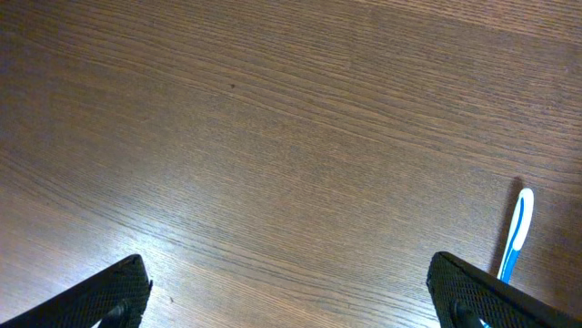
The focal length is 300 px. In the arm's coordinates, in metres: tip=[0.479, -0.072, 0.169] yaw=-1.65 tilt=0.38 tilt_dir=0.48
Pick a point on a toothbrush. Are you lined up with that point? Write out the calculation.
Toothbrush: at (524, 208)
Where the gripper would land: (331, 176)
Gap right in the image: about 0.153 m
Gap up in the image: about -0.016 m
Image right, in the arm's axes = (cos(yaw), sin(yaw)) = (cos(-1.65), sin(-1.65)) = (-0.079, -0.997)
Image up, in the arm's axes = (-sin(yaw), cos(yaw)) = (0.997, -0.079)
Move = gap right * image right + gap up * image up = 0.153 * (-0.079, -0.997) + (-0.016) * (0.997, -0.079) = (-0.028, -0.151) m
New position = tip + move = (0.479, -0.072) + (-0.028, -0.151) = (0.451, -0.223) m
Distance to move = sqrt((-0.028)^2 + (-0.151)^2) = 0.154 m
Lined up (within 0.02 m)? 0.154 >= 0.02, so no
